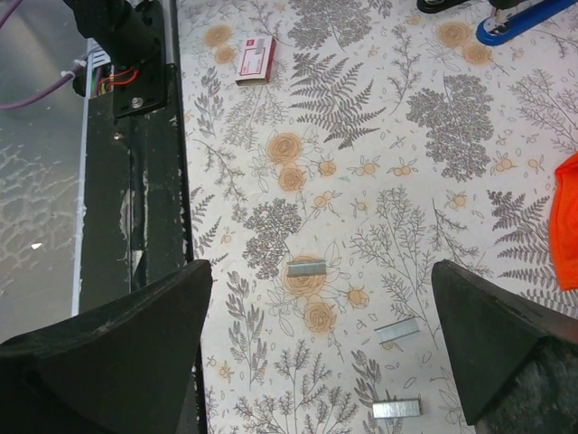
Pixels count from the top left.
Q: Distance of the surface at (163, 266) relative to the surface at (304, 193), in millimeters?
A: 162
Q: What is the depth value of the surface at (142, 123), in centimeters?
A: 50.1
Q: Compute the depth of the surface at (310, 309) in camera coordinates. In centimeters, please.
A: 35.5
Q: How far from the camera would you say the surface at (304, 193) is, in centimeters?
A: 40.4
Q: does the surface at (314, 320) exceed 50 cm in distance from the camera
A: no
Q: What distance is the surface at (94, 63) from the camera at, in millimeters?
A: 573
